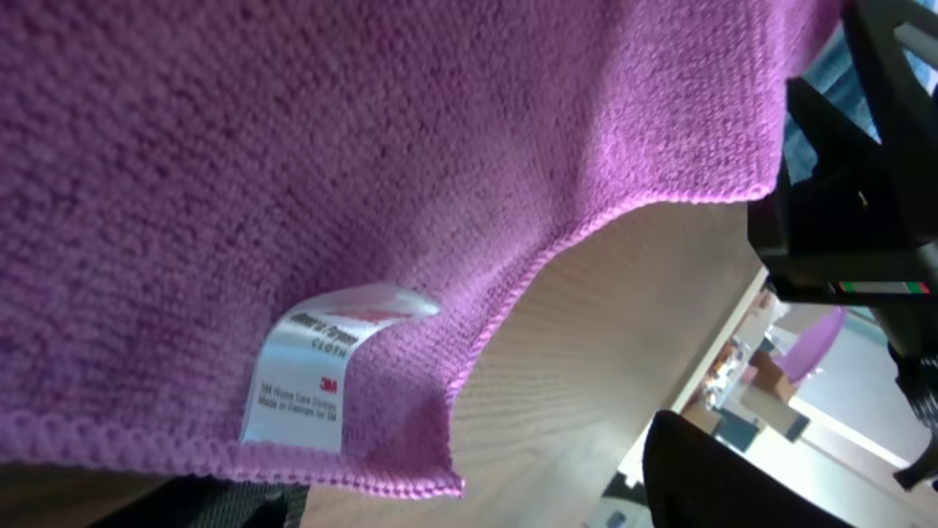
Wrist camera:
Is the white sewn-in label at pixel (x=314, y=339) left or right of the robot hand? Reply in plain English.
Going by the photo, left.

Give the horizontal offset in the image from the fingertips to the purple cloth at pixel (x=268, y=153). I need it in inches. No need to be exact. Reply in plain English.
It comes to 1 in to the left.

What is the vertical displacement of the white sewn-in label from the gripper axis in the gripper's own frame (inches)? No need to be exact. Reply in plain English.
1 in up relative to the gripper axis.

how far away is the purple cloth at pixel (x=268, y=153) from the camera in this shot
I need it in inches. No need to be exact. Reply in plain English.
Roughly 2 in.

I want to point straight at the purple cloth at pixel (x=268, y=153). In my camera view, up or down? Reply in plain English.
Needs to go up.

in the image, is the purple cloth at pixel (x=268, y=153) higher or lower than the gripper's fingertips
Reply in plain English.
In the image, the purple cloth at pixel (x=268, y=153) appears higher than the gripper's fingertips.

